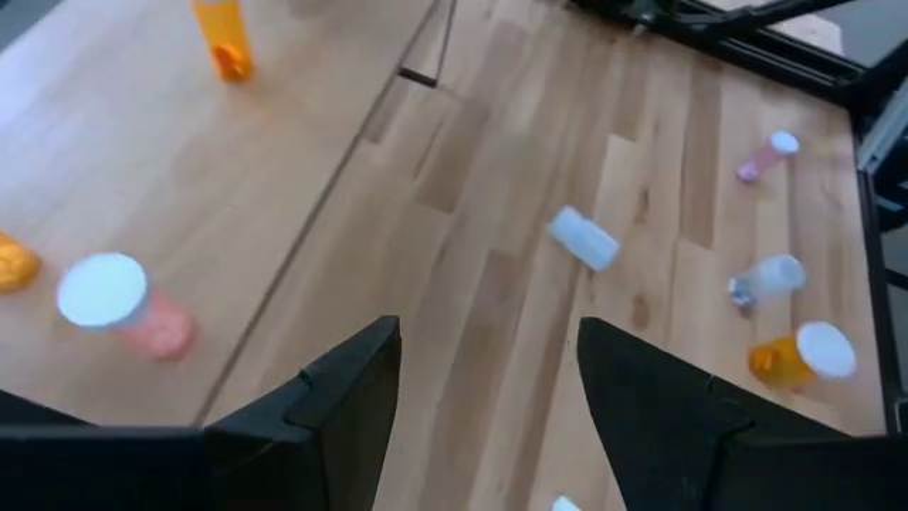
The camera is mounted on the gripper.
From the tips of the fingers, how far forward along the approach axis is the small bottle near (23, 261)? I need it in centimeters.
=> 9.2 cm
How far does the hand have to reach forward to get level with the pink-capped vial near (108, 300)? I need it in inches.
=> 1.7 in
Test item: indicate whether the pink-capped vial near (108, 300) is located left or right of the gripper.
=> Left
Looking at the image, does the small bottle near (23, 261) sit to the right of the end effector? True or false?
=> False
